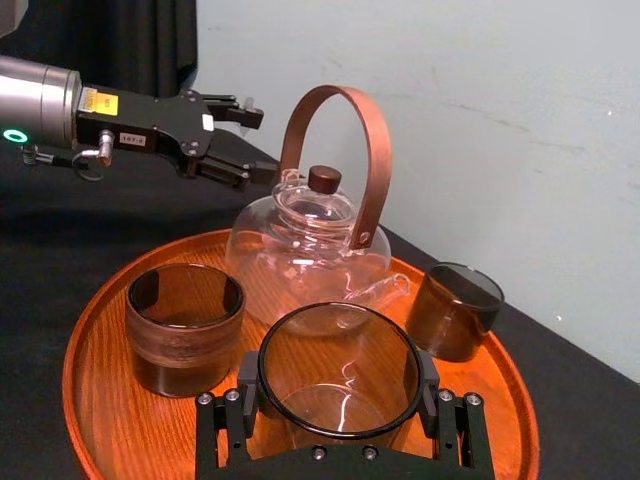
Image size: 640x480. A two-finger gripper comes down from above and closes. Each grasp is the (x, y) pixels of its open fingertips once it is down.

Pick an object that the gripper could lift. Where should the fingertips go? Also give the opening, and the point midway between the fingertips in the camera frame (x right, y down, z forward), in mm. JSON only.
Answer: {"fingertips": [[406, 289], [501, 335]], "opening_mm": 89, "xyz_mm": [115, 58, 347]}

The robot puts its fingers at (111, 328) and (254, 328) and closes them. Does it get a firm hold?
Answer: Yes

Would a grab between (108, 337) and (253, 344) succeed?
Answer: Yes

